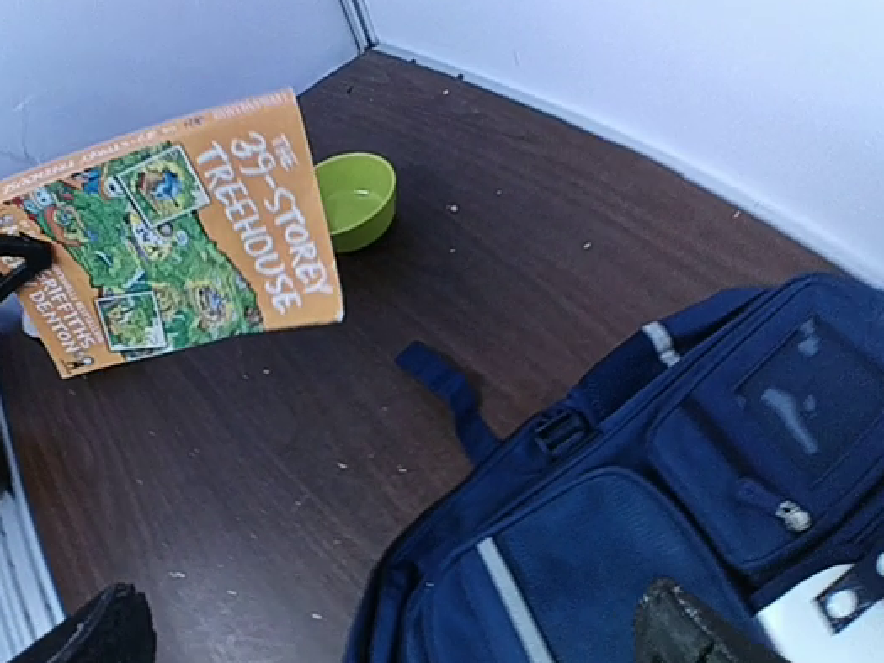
Panning a tight window horizontally from the black buckle toward the book: is that a pan to the left or right?
Answer:
left
To swap the book and the black buckle, which way should someone at the camera slide the black buckle, left or right?
Answer:
left
Treating the image as a 2D array with row 0 at the bottom, is the book in a higher-numbered row than the black buckle?
Answer:
yes
Rejecting the object shown higher in the frame, which of the book or the black buckle would be chosen?
Answer:
the black buckle
